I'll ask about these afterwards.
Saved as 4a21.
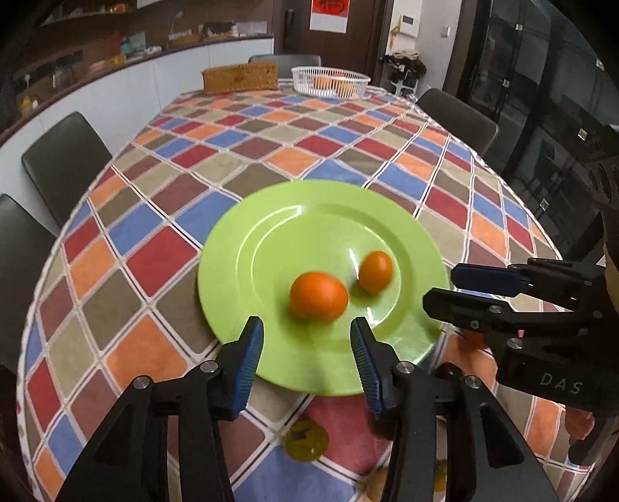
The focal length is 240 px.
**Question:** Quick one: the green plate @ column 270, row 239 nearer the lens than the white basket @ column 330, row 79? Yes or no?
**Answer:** Yes

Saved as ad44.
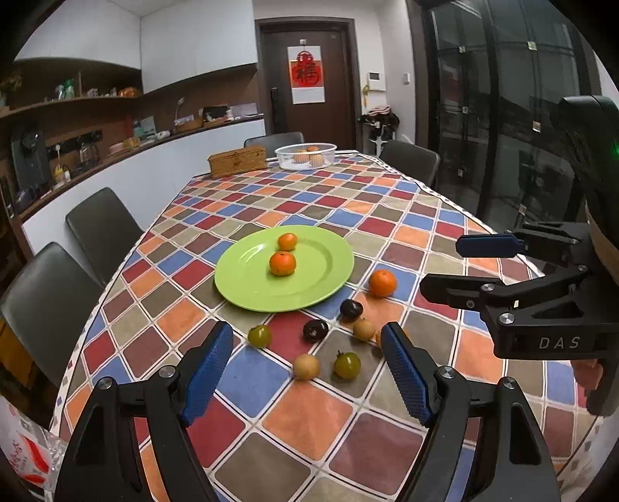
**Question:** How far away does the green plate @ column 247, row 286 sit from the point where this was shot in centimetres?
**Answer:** 34.8

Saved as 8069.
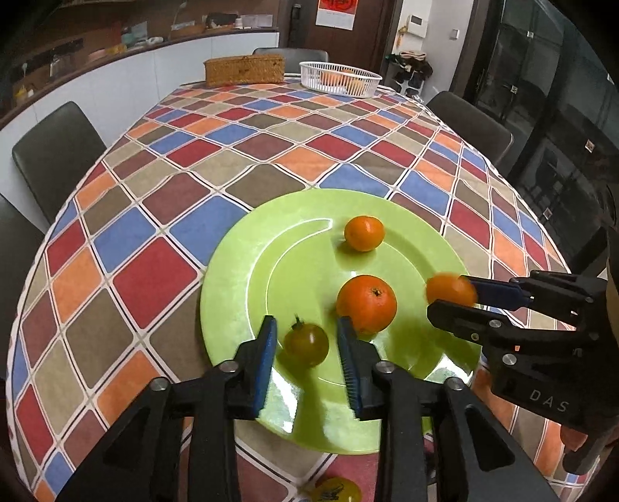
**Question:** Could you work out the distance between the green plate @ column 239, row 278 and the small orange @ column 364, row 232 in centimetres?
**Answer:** 10.1

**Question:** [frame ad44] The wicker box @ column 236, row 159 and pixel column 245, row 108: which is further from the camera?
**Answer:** pixel column 245, row 108

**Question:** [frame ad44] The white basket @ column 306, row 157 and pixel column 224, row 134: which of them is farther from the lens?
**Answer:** pixel column 224, row 134

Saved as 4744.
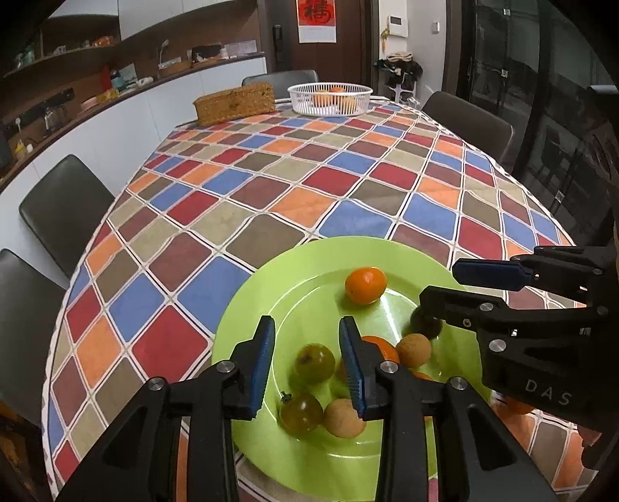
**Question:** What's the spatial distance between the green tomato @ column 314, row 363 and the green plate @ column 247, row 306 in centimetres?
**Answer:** 7.4

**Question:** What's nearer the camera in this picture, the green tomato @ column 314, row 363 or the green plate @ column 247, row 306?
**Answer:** green tomato

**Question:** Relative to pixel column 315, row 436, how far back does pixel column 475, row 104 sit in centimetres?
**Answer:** 96.2

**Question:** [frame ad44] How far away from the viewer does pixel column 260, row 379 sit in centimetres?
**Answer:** 23.2

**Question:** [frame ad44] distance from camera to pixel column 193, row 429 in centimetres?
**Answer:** 18.0

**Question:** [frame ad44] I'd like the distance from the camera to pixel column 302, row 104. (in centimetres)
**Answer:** 204.9

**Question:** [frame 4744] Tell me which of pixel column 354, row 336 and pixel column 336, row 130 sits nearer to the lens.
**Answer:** pixel column 354, row 336

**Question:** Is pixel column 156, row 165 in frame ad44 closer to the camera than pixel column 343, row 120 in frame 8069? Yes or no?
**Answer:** No

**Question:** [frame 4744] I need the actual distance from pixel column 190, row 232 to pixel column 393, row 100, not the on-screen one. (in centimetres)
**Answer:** 202.7

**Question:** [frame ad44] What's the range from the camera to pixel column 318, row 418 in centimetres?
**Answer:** 19.3

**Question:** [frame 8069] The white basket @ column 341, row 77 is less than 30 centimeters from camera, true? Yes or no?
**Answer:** No

